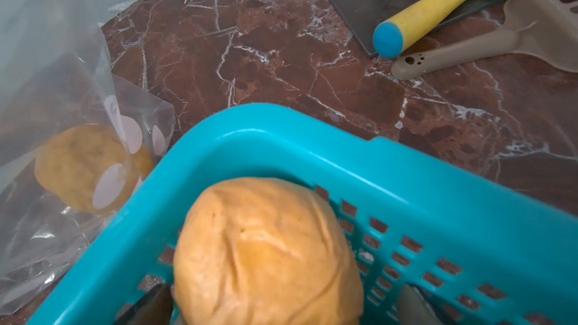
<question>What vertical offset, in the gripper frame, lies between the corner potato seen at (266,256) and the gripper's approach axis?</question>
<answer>Up: 3.2 cm</answer>
